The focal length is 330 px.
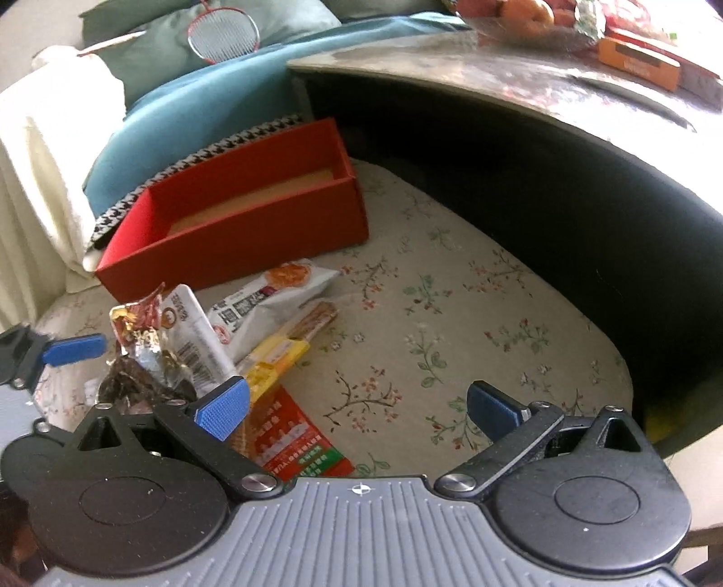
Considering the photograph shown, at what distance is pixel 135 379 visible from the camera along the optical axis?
0.204 m

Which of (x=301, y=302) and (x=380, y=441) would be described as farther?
(x=301, y=302)

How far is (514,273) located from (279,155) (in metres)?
0.320

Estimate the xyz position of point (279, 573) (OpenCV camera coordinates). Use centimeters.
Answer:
(-1.1, 3.8, 3.6)

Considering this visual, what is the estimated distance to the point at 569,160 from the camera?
0.166m

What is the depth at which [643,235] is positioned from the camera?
0.147 metres

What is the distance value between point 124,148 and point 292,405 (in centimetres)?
43.2

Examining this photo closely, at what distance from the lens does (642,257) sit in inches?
6.18

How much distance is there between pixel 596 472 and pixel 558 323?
0.218 m

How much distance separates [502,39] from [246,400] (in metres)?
0.566

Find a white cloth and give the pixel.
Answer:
(45, 158)

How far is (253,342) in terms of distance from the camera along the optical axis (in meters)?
0.243

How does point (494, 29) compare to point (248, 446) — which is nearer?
point (248, 446)

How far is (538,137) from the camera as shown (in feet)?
0.570

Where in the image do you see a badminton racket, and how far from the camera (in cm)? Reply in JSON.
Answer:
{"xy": [224, 35], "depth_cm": 67.6}

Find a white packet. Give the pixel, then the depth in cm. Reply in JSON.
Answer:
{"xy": [275, 297], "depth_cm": 26.2}

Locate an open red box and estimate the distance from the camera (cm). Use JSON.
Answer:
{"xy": [235, 216], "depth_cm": 26.6}

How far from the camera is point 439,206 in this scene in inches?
13.14

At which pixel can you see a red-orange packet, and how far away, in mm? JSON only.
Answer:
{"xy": [289, 438], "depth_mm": 209}

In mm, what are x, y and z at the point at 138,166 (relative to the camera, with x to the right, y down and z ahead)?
(-310, -196, 373)

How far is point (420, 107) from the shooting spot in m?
0.256

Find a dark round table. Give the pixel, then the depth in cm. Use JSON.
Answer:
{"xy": [542, 90], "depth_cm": 18.4}

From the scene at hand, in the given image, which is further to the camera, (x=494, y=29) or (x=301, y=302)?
(x=494, y=29)
